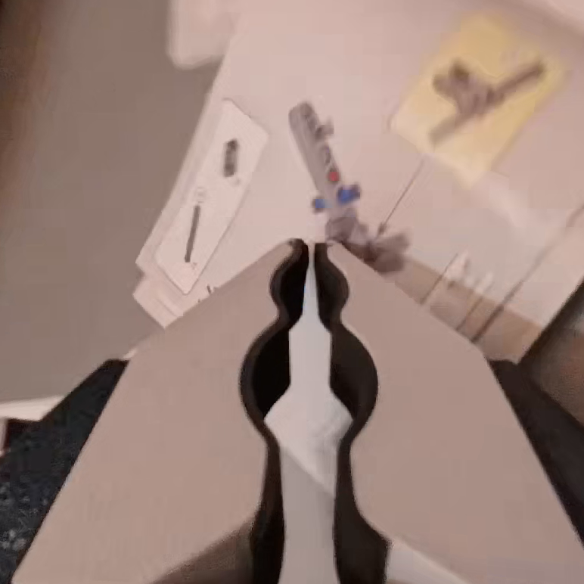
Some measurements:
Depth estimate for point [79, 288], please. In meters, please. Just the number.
0.202
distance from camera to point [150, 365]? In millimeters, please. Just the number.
96
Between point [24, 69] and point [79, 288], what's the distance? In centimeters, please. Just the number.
8.8
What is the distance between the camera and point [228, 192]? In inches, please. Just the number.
6.8
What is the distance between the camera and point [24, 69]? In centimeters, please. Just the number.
22.8
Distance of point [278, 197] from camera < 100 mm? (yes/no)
No
